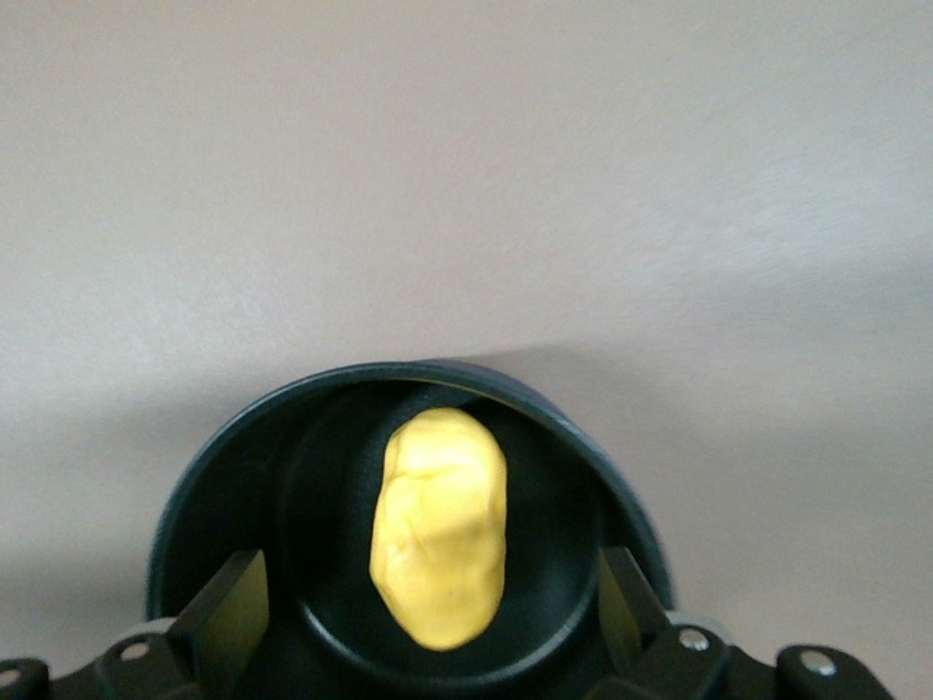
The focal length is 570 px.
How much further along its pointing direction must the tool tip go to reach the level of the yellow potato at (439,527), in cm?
4.1 cm
